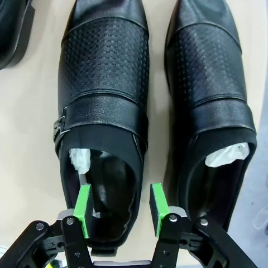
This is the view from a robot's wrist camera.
depth of the spot at pixel <32, 89>
I need it in centimeters. 20.9 cm
Distance from camera to the buckled shoe at pixel <102, 106>: does it exceed 8 cm? Return a boolean. true
Give me the range from the camera to the spot at pixel <215, 196>. I need it in centimeters. 19.7 cm
the spot at pixel <258, 257> or the spot at pixel <84, 20> nearer to camera the spot at pixel <84, 20>
Which is nearer to us in this shot, the spot at pixel <33, 92> or the spot at pixel <209, 115>? the spot at pixel <209, 115>
what depth is the spot at pixel <70, 48> at
I need it in centimeters. 15.5 cm
